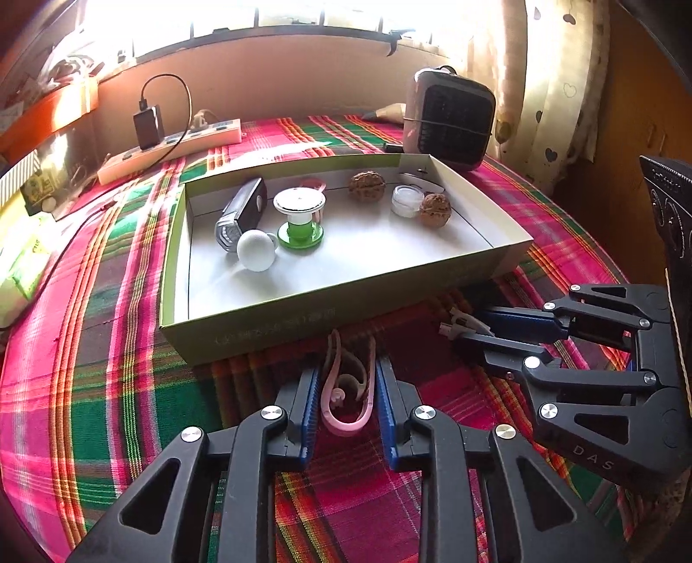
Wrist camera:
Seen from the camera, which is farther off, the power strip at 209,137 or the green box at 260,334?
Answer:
The power strip.
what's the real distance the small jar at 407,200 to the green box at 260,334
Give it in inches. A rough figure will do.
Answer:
~6 inches.
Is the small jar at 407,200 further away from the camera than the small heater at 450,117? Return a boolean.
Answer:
False
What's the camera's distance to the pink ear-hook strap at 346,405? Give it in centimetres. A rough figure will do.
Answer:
~12 centimetres.
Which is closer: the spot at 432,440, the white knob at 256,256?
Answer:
The spot at 432,440.
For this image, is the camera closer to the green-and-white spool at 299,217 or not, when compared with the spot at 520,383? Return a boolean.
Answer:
False
